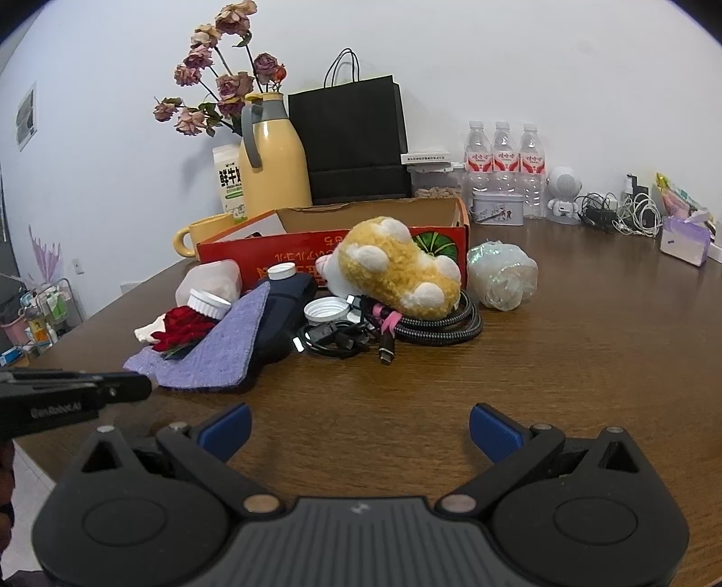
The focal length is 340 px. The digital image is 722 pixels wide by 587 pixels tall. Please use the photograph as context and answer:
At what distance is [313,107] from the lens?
0.615m

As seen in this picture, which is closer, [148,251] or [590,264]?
[590,264]

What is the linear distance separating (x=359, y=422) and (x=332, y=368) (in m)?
0.062

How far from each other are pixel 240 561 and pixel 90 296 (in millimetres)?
1869

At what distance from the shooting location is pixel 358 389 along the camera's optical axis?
8.66 inches

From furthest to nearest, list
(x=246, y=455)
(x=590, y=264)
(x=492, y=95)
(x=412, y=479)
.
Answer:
(x=492, y=95) → (x=590, y=264) → (x=246, y=455) → (x=412, y=479)

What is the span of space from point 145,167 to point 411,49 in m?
0.918

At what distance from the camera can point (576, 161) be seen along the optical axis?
23.63 inches

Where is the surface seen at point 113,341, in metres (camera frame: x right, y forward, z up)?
(-0.301, 0.326, -0.019)

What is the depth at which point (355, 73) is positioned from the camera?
633mm

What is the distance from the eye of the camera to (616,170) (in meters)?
0.572

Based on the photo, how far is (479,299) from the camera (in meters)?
0.298

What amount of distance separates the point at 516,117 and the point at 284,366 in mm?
738

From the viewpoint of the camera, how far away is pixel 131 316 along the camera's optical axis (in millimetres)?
392

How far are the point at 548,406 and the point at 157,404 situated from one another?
0.897ft

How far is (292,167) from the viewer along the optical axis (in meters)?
0.576

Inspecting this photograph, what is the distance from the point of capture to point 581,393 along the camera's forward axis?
0.604 ft

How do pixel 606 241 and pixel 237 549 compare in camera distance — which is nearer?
pixel 237 549

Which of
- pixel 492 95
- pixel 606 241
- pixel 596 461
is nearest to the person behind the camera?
pixel 596 461

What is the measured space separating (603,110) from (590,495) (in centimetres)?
88.3

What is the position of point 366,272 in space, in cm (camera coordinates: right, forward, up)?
(0.3, 24.0, 3.9)

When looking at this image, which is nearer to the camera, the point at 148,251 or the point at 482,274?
the point at 482,274

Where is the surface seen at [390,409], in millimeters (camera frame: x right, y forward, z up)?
(17, 200, -50)
